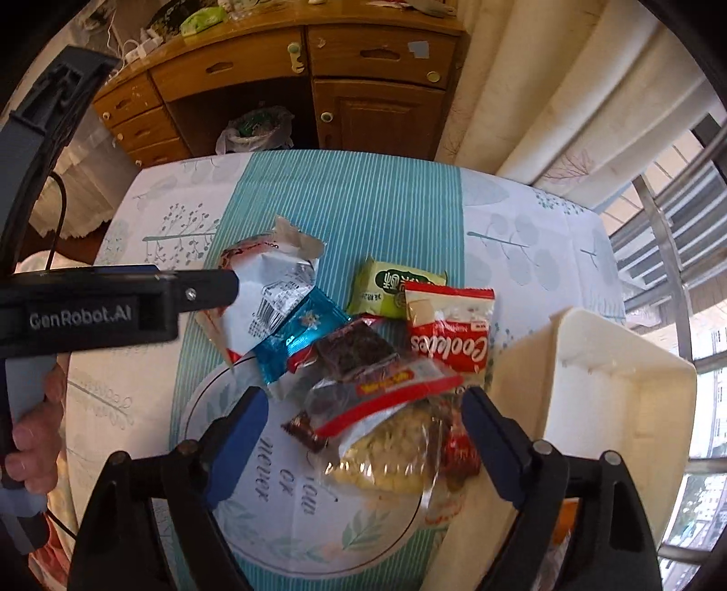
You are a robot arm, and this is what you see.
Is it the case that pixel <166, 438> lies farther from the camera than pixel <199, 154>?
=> no
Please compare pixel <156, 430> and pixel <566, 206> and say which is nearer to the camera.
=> pixel <156, 430>
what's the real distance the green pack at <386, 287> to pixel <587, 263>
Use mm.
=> 240
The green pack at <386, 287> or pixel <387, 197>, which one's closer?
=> green pack at <386, 287>
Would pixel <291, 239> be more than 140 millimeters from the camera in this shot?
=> yes
